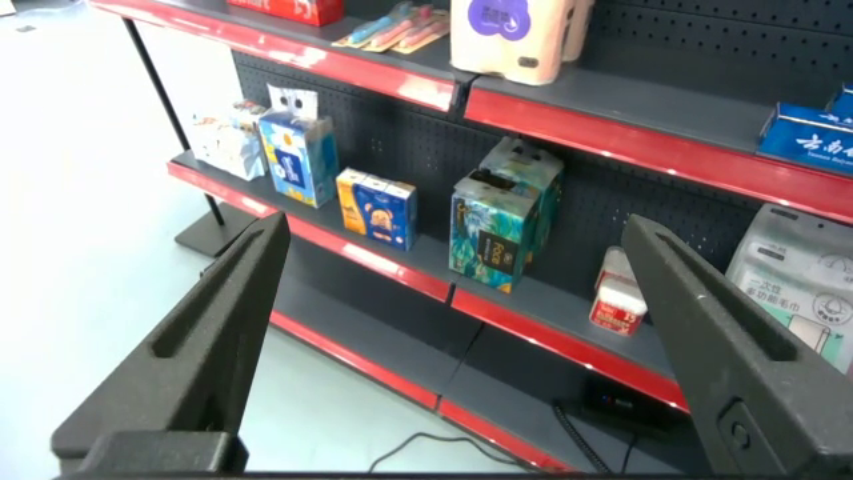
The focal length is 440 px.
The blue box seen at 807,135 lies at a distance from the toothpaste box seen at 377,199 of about 61 centimeters.
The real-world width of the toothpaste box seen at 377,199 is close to 16 centimeters.
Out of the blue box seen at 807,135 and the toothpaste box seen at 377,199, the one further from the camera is the toothpaste box.
